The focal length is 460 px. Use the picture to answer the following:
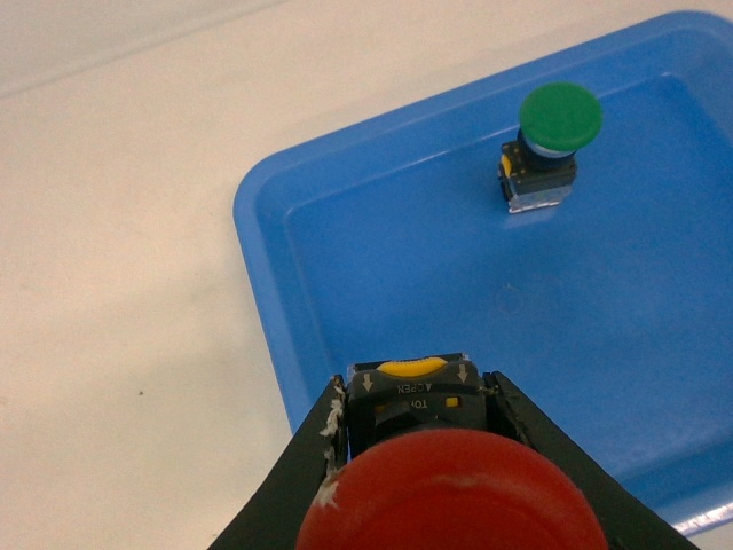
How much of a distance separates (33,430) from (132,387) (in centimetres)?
6.5

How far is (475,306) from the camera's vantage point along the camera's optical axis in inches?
10.76

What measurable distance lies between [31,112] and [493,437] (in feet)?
1.450

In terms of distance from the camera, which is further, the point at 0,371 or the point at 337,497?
the point at 0,371

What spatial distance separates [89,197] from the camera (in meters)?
0.331

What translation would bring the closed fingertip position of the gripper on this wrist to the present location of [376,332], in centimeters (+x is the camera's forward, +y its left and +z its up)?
(17.5, 0.9, -0.6)

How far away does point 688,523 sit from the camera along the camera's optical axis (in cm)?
20.5

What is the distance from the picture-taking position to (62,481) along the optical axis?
27.0 centimetres

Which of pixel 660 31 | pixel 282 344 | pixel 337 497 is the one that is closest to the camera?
pixel 337 497

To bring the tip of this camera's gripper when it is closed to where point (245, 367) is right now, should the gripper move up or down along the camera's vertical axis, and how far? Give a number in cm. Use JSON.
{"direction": "down", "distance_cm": 2.7}

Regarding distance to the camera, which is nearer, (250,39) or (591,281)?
(591,281)

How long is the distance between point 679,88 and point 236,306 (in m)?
0.324

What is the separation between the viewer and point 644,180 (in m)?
0.288

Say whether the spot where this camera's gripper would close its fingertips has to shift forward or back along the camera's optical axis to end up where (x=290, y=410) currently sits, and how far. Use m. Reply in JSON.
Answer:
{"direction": "forward", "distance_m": 0.136}

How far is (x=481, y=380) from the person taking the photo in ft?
0.315

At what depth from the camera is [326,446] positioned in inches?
2.95

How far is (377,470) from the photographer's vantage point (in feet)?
0.199

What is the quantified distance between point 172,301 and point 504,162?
0.221m

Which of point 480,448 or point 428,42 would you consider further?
point 428,42

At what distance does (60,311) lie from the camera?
0.997ft

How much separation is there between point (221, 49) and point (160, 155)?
102 mm

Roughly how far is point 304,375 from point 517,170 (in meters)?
0.159

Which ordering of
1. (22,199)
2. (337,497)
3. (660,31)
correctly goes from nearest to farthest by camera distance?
(337,497) < (660,31) < (22,199)

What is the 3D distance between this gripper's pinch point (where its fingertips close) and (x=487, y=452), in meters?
0.037

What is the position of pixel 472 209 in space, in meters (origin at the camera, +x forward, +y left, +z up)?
(0.293, -0.061, 0.048)

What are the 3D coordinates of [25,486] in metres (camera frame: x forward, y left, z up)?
(0.271, 0.206, -0.119)

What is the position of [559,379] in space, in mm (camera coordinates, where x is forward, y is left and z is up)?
(255, -102, -53)
